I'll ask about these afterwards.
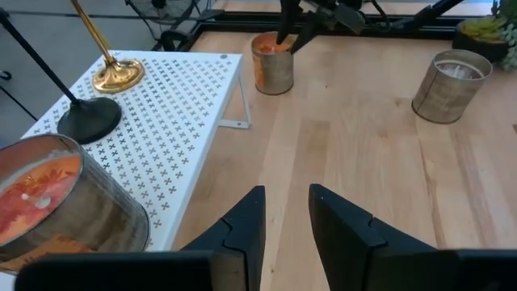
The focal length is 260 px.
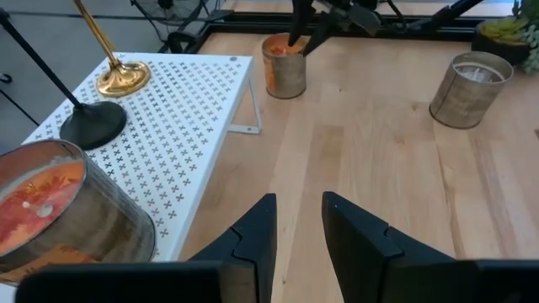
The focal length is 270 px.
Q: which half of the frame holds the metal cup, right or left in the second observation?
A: right
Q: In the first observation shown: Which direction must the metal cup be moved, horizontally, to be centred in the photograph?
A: left
